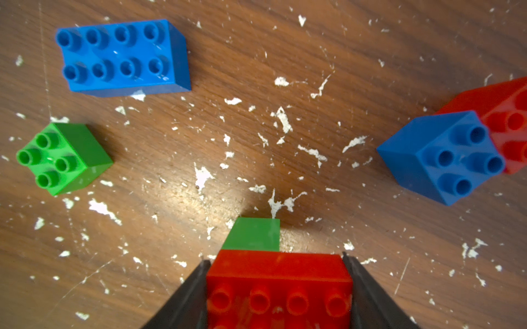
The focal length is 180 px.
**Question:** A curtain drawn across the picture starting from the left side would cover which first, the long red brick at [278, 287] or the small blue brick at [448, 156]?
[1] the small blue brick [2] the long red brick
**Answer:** 2

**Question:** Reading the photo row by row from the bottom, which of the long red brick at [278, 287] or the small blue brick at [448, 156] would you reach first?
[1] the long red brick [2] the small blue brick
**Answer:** 1

